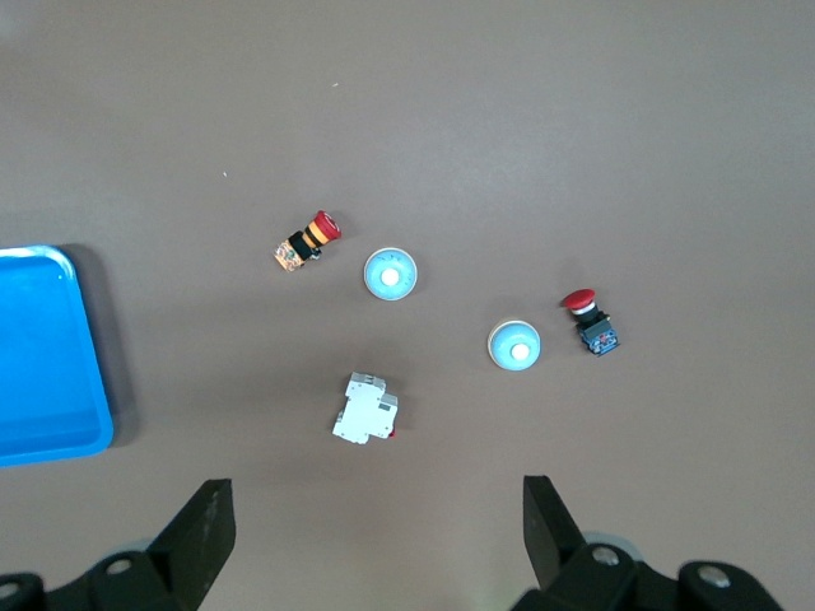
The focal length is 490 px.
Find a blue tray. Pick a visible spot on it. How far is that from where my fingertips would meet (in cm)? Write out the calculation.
Where the fingertips would meet: pixel (378, 486), depth: about 16.4 cm
Blue tray: pixel (55, 414), depth: about 62.8 cm
Ahead = object depth - fingertip depth = 62.8 - 16.4 = 46.4 cm
Right of the fingertips: about -44.6 cm
Down from the fingertips: about 7.8 cm
Straight-line distance = sqrt(ahead^2 + right^2 + down^2) = sqrt(46.4^2 + (-44.6)^2 + 7.8^2) = 64.8 cm
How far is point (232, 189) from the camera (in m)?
0.584
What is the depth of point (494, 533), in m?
0.665
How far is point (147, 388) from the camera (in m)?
0.626
